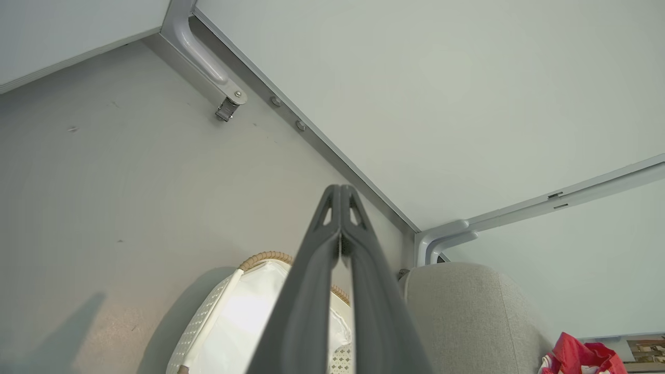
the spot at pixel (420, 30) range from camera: 494 mm
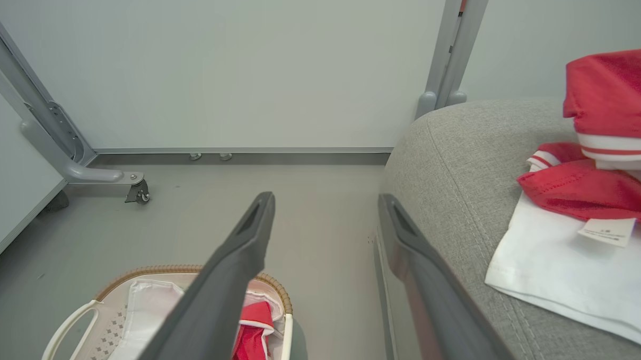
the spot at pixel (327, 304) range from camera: 490 mm
